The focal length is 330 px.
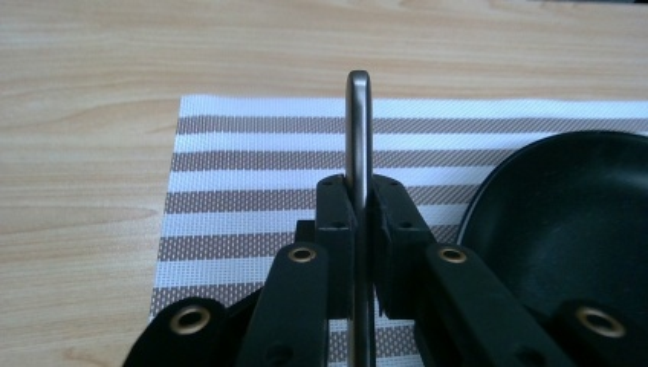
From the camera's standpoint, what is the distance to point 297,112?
0.19m

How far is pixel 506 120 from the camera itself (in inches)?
8.04

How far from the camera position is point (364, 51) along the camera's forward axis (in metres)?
0.22

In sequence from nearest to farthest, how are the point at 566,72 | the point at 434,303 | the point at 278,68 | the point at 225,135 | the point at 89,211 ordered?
the point at 434,303 < the point at 89,211 < the point at 225,135 < the point at 278,68 < the point at 566,72

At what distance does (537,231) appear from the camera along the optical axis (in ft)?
0.52

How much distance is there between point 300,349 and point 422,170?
147 mm

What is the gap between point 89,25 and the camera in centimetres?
20.5

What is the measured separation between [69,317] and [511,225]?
193mm

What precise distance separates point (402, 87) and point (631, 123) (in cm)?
15.3

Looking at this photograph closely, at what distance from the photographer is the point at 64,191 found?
0.15 metres

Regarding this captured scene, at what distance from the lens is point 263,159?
173 millimetres

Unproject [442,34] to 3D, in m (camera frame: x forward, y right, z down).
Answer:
(0.236, 0.084, -0.108)

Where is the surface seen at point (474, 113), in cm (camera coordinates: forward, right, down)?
(20.4, 9.2, -4.4)

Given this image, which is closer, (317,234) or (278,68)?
(317,234)

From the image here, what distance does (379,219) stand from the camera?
8.8cm

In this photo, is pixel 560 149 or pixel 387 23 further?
pixel 387 23

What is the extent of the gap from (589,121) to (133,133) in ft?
0.90
